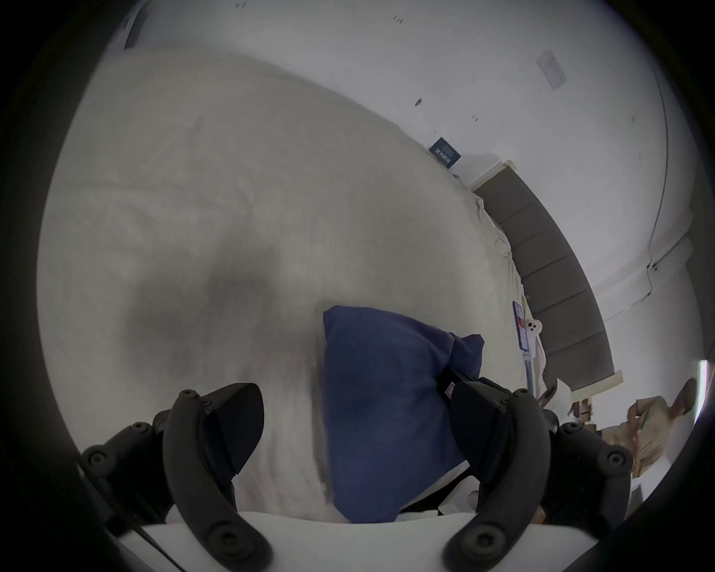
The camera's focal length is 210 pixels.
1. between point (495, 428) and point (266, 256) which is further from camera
point (266, 256)
